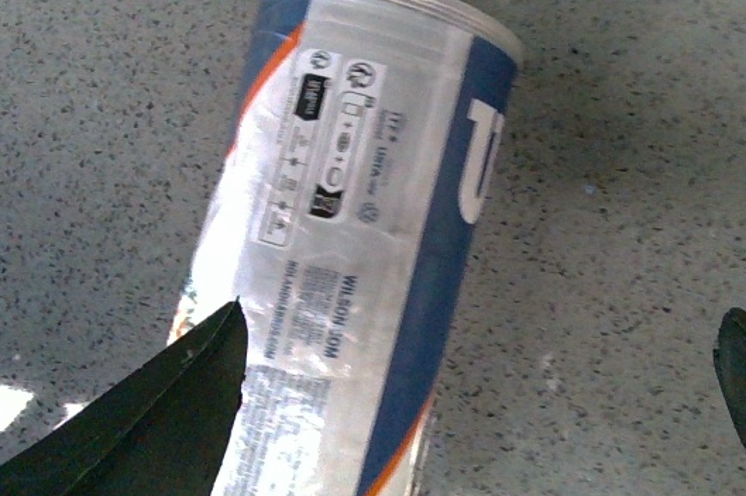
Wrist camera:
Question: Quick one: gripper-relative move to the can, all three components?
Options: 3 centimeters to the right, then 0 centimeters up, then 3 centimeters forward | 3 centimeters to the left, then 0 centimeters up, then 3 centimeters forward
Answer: 3 centimeters to the left, then 0 centimeters up, then 3 centimeters forward

